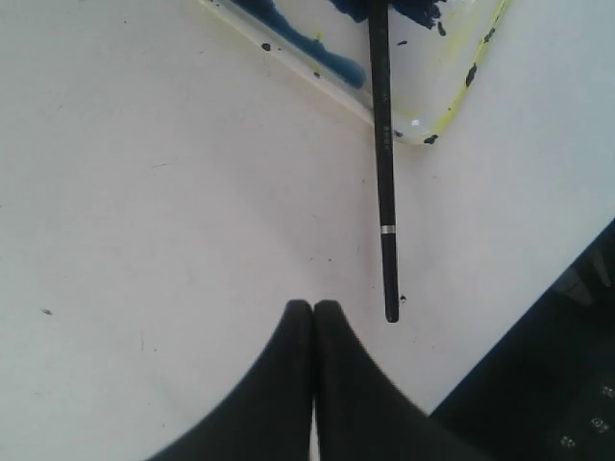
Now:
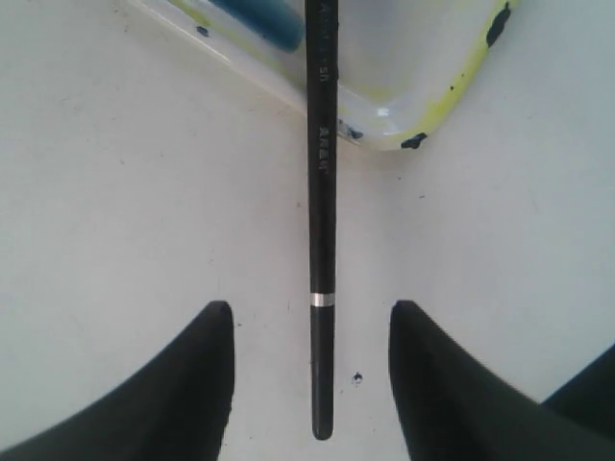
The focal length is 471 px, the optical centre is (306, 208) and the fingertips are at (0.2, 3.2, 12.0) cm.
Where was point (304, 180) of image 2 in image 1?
[371, 160]
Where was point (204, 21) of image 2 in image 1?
[317, 70]
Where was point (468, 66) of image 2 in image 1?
[457, 96]
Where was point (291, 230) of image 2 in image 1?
[359, 196]
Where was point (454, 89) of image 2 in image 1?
[450, 110]
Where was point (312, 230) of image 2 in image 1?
[380, 187]
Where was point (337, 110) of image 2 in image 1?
[391, 118]
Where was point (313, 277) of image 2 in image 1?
[381, 215]
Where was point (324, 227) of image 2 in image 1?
[388, 183]
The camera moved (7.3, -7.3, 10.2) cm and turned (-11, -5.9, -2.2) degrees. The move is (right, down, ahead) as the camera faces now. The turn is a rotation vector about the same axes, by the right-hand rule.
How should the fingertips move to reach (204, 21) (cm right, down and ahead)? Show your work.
Match in image 1: (317, 70)
Lens distortion: small
Corrected for the turn = (317, 70) rotated by (11, 5.9, 2.2) degrees = (376, -36)
Disparity in x = 376 - 204 = 172 px
Pixels from centre = 376 - 306 = 70 px
Depth = (focal length * move right - pixels from centre * move ahead) / disparity = (471 * 7.3 - 70 * 10.2) / 172 = (3438.3 - 714) / 172 = 2724.3 / 172 = 15.8 cm
Right of the camera = (x - centre x) * depth / focal length = (204 - 306) * 15.8 / 471 = -3.4 cm
Down from the camera = (y - centre y) * depth / focal length = (21 - 208) * 15.8 / 471 = -6.3 cm
From the fingertips = (right, down, depth) - fingertips = (-3.4, -6.3, 15.8) - (0.2, 3.2, 12.0) = (-3.6, -9.5, 3.8) cm
Between the fingers? no
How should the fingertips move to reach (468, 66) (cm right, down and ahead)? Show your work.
Match in image 1: (457, 96)
Lens distortion: small
Corrected for the turn = (457, 96) rotated by (11, 5.9, 2.2) degrees = (532, -5)
Disparity in y = -5 - 66 = -71 px
Pixels from centre = -5 - 208 = -213 px
Depth = (focal length * move down - pixels from centre * move ahead) / disparity = (471 * (-7.3) - (-213) * 10.2) / (-71) = (-3438.3 - (-2172.6)) / (-71) = -1265.7 / (-71) = 17.8 cm
Right of the camera = (x - centre x) * depth / focal length = (468 - 306) * 17.8 / 471 = 6.1 cm
Down from the camera = (y - centre y) * depth / focal length = (66 - 208) * 17.8 / 471 = -5.4 cm
From the fingertips = (right, down, depth) - fingertips = (6.1, -5.4, 17.8) - (0.2, 3.2, 12.0) = (5.9, -8.6, 5.8) cm
Between the fingers? no
